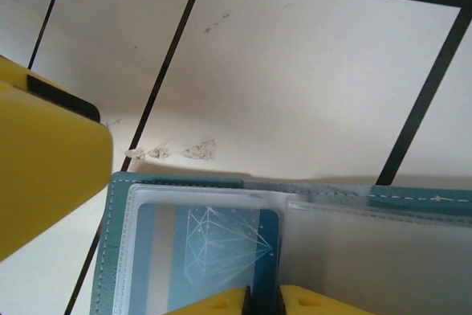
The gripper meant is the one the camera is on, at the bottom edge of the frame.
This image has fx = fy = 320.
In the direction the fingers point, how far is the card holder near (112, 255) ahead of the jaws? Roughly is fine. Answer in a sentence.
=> Looking down the gripper's axis, the fingertips are behind the card holder near (112, 255) by 3 centimeters.
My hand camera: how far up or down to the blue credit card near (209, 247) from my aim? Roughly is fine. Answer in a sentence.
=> The gripper's vertical error to the blue credit card near (209, 247), expressed in its own frame, is 1 centimeter up.
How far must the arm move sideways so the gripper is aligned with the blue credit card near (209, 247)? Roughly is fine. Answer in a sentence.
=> I need to move sideways to line up with the blue credit card near (209, 247), and the move is 2 centimeters left.
